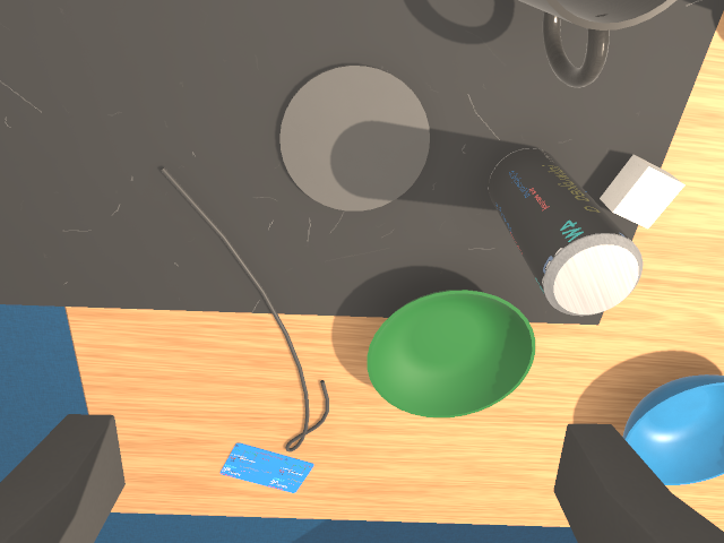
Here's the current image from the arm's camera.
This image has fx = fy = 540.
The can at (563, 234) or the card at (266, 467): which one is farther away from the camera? I think the card.
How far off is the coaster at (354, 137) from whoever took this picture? 37.3 cm.
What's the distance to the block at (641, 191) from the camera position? The camera is 38.3 cm from the block at (641, 191).
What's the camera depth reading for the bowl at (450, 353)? Around 48.5 cm.
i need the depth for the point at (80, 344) The camera is 46.7 cm from the point at (80, 344).
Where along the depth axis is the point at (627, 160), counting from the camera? About 39.5 cm from the camera.
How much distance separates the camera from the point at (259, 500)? Its depth is about 59.6 cm.
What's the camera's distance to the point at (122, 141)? 37.2 cm or so.
